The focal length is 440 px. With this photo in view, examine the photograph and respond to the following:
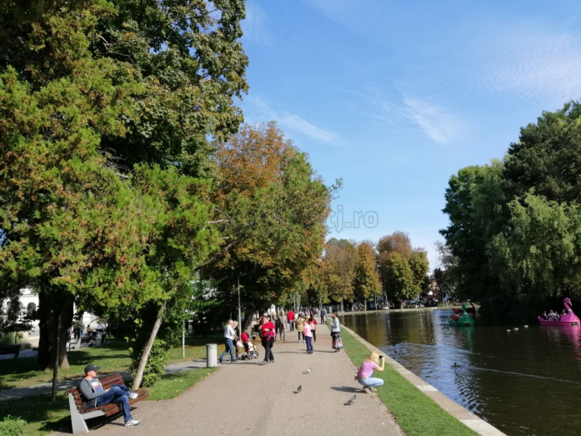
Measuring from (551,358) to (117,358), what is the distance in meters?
19.2

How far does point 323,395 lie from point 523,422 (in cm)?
430

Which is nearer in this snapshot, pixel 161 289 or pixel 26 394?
pixel 161 289

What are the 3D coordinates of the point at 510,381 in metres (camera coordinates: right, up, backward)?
(6.76, -5.02, -13.49)

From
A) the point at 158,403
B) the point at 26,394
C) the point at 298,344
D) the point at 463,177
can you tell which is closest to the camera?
the point at 158,403

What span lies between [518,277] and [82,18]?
1379 inches

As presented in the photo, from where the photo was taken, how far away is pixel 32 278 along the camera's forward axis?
28.6ft

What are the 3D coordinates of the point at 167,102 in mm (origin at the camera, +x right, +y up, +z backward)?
(-3718, 3465, -13207)

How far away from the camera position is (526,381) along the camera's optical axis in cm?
1334

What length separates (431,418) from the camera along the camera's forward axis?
26.1 feet

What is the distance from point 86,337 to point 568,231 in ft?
121

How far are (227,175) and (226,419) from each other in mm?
18267

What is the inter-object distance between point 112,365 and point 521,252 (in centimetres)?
3037

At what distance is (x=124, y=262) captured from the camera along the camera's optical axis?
830 cm

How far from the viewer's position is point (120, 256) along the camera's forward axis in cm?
824

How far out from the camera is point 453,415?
838 centimetres

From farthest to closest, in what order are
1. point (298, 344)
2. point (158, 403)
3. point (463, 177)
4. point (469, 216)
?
point (463, 177), point (469, 216), point (298, 344), point (158, 403)

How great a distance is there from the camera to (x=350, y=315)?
77.1 meters

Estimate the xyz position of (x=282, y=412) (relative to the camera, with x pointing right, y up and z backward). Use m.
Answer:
(-0.17, -3.97, -8.96)

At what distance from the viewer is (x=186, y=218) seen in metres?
9.93

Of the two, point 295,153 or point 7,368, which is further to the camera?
point 295,153

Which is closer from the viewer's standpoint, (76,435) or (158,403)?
(76,435)

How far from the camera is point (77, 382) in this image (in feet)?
48.2
